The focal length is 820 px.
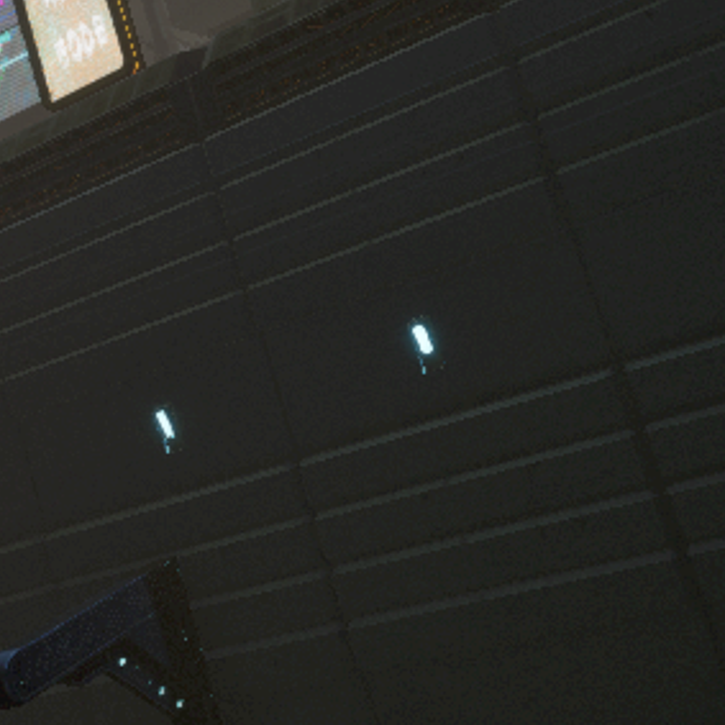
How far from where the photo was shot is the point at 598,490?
41.9 feet

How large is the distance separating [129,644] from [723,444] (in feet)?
33.6

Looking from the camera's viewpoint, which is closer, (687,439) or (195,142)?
(687,439)

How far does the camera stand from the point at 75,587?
18.0 metres

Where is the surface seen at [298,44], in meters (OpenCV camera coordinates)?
(-1.14, -5.72, 14.30)

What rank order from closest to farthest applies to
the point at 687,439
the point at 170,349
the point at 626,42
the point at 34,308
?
the point at 626,42, the point at 687,439, the point at 170,349, the point at 34,308

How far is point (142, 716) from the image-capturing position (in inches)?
702

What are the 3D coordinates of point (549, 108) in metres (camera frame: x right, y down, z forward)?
(2.94, -3.99, 12.18)

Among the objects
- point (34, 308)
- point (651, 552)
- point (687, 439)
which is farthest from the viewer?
point (34, 308)

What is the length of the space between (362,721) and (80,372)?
26.7 ft

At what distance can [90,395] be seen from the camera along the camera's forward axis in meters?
17.4

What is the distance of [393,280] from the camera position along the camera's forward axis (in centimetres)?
1377

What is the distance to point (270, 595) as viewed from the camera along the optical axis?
15.9m

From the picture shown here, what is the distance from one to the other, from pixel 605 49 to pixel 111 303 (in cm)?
1032

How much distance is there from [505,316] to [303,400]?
408cm

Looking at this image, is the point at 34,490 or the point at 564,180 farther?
the point at 34,490

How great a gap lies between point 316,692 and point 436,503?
434cm

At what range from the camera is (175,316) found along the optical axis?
1596cm

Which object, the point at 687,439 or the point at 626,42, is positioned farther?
the point at 687,439

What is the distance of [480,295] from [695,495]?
14.6 feet

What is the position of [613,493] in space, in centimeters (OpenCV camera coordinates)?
(391, 195, 1276)

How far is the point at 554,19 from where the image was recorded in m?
11.7

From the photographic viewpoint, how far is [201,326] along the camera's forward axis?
15694 millimetres
